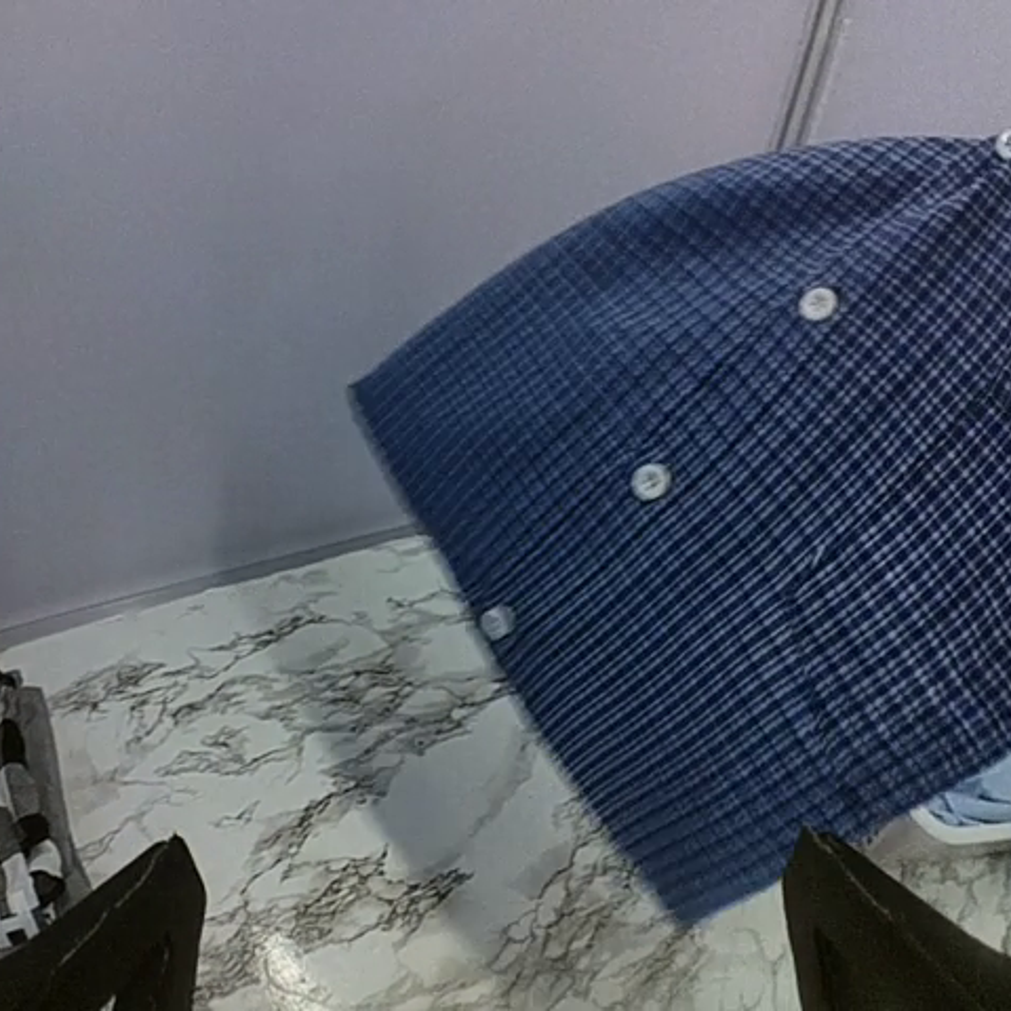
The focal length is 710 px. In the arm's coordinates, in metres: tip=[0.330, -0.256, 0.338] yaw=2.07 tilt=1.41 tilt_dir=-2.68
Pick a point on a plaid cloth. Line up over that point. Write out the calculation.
Plaid cloth: at (771, 464)
Going straight down, the gripper lands: below the picture
Gap right in the picture ≈ 0.086 m
Gap up in the picture ≈ 0.131 m
Picture right, in the arm's axes = (cos(yaw), sin(yaw)) = (cos(2.07), sin(2.07)) = (-0.479, 0.878)
Picture up, in the arm's axes = (-sin(yaw), cos(yaw)) = (-0.878, -0.479)
Move = gap right × picture right + gap up × picture up = 0.086 × (-0.479, 0.878) + 0.131 × (-0.878, -0.479) = (-0.156, 0.013) m
Goal = tip + move = (0.330, -0.256) + (-0.156, 0.013) = (0.174, -0.243) m
Length of the move = √((-0.156)² + 0.013²) = 0.157 m
Lined up before the move (within 0.02 m)? 0.157 ≥ 0.02, so no
